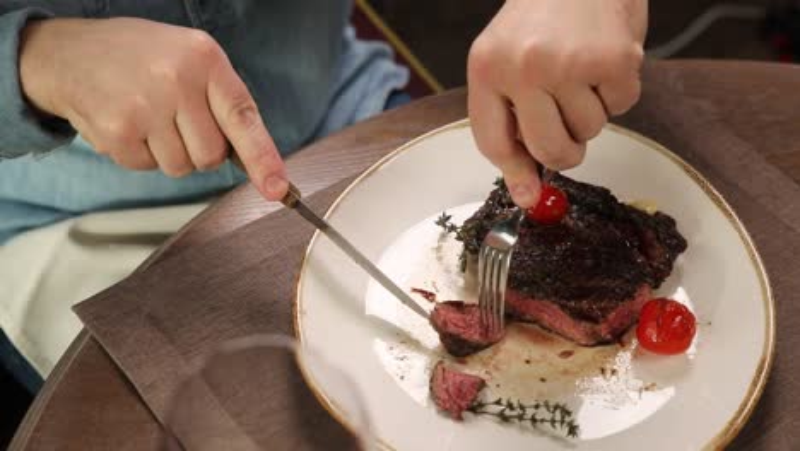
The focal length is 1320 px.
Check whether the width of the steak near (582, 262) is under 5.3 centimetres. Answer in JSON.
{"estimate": false}
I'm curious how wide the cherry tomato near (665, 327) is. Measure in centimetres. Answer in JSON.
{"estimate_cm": 3.1}
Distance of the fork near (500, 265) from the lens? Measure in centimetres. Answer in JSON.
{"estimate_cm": 79.6}
